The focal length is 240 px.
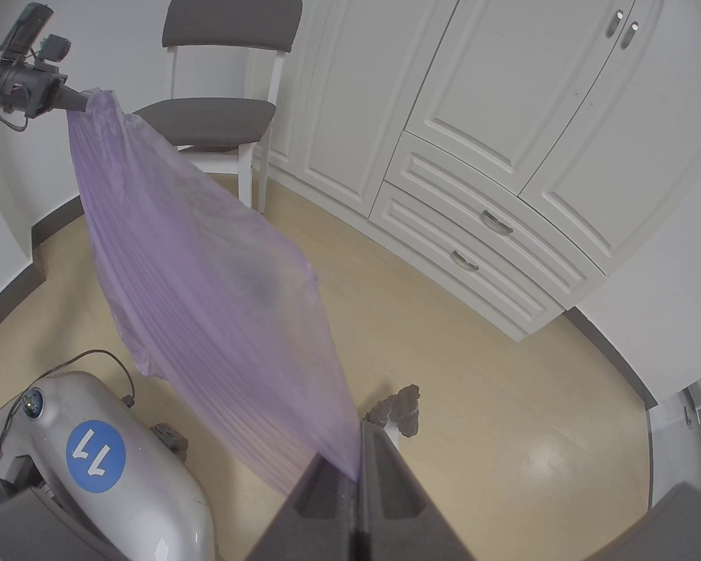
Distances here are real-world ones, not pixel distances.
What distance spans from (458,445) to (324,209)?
1.020 metres

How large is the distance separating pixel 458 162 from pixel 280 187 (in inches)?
31.84

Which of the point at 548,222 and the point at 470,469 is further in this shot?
the point at 548,222

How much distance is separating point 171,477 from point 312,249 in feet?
2.512

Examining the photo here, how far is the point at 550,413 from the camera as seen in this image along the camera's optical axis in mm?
645

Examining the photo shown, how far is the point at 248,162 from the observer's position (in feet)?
1.415

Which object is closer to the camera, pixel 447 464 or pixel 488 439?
pixel 447 464

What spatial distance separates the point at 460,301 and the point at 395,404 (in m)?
0.603

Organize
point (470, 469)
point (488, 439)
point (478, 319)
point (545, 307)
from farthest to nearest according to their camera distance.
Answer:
point (478, 319)
point (545, 307)
point (488, 439)
point (470, 469)

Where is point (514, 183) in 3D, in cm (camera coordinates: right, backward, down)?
(46.8, -57.5, -28.9)

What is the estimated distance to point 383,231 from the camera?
945 mm

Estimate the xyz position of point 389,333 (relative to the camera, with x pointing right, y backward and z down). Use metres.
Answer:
(0.119, -0.706, 0.161)

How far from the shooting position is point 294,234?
89.1 cm

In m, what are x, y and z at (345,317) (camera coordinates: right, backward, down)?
(-0.013, -0.704, 0.110)

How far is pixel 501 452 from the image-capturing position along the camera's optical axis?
51.7cm

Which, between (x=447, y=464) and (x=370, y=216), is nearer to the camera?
(x=447, y=464)

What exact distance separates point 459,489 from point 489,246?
0.727 m

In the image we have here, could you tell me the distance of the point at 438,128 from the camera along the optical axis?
61.6 cm

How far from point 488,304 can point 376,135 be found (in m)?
0.734

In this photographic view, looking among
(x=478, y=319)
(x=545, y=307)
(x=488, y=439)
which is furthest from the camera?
(x=478, y=319)

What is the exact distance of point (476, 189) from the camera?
64.7 centimetres

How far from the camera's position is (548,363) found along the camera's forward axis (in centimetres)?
81.2

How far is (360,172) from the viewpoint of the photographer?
845mm
